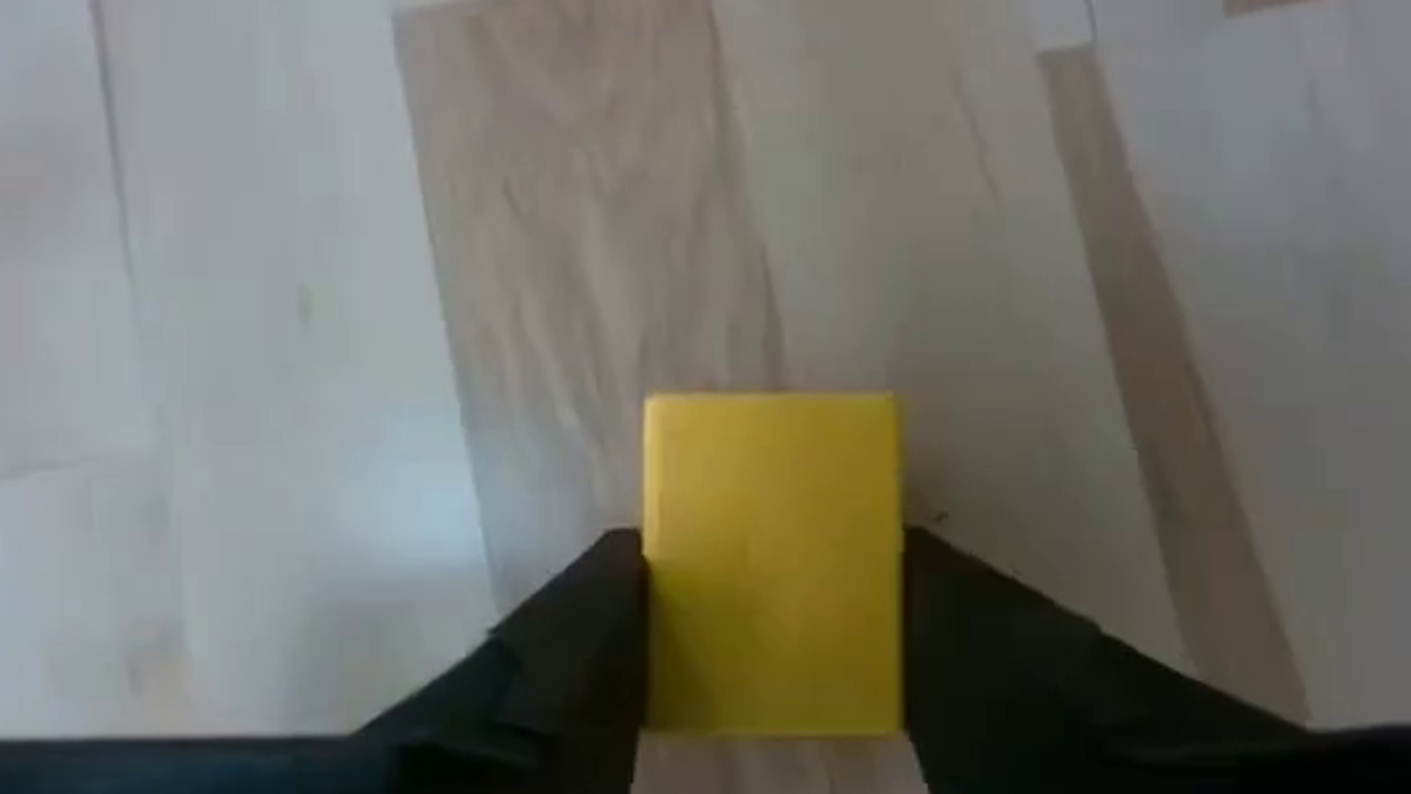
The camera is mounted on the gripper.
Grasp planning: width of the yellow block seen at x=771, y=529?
~2.8 centimeters.

